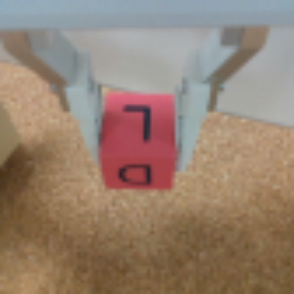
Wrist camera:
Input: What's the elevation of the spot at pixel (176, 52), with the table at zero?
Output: ~4.3 cm.
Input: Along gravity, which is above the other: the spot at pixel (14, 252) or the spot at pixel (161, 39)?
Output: The spot at pixel (161, 39).
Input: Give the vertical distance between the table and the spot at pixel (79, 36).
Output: ~3.7 cm.
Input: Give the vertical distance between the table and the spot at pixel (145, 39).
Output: ~5.0 cm.
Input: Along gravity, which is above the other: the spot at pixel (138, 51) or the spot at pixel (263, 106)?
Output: The spot at pixel (138, 51).
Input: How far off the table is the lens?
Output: ~25.6 cm.
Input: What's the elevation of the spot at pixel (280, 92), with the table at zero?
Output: ~3.5 cm.
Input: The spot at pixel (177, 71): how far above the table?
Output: ~2.5 cm.
